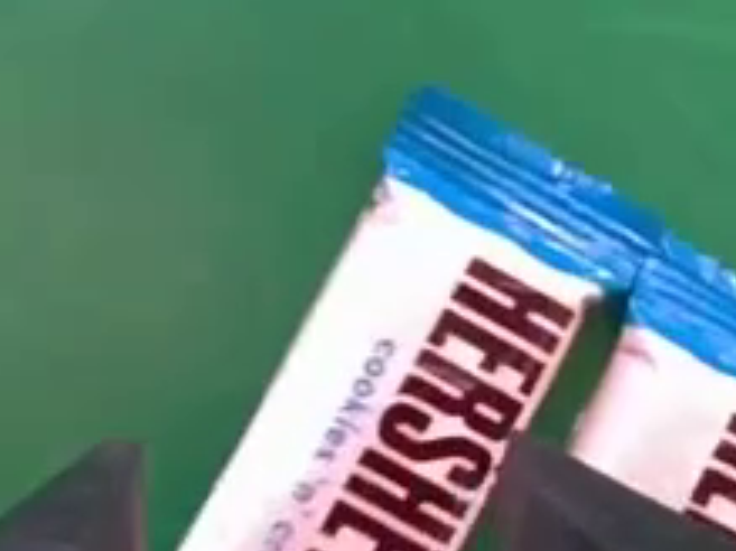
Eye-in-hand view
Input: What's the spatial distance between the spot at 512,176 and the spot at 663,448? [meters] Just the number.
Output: 0.036
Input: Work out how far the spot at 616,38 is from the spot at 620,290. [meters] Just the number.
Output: 0.032
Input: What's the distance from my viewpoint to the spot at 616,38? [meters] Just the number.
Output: 0.141
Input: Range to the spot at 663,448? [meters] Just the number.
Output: 0.130
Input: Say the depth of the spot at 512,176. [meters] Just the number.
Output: 0.135
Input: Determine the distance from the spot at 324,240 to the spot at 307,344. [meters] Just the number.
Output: 0.014
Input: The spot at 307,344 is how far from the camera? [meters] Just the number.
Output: 0.131
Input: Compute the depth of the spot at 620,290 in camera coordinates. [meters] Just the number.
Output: 0.133
